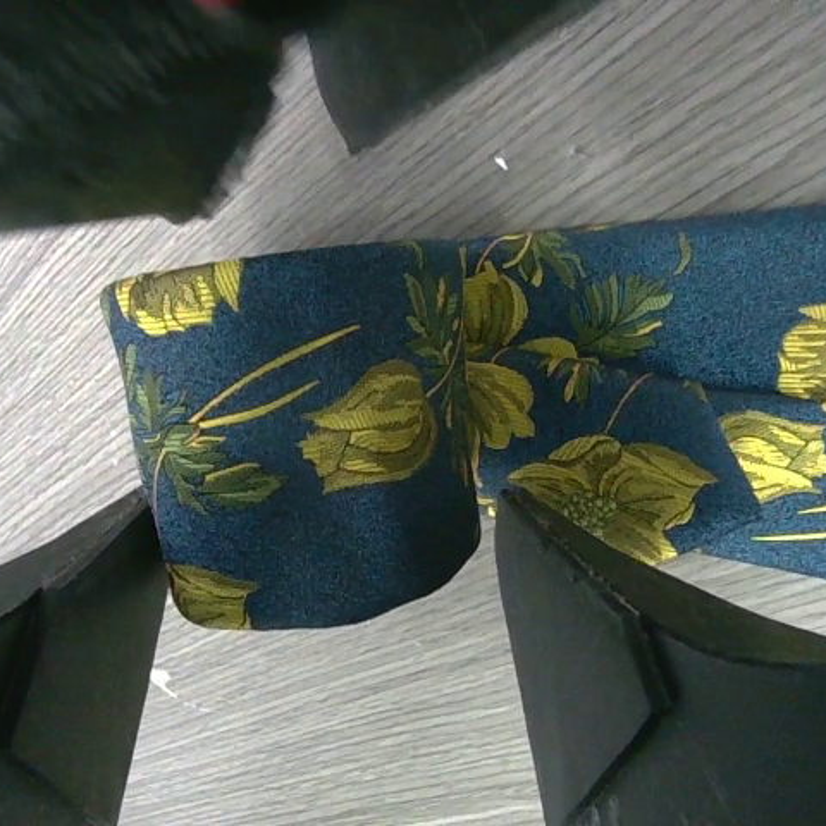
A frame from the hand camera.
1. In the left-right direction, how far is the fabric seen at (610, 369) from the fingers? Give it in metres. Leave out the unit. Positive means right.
+0.053
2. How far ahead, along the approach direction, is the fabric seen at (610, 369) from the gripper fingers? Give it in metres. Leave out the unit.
0.015
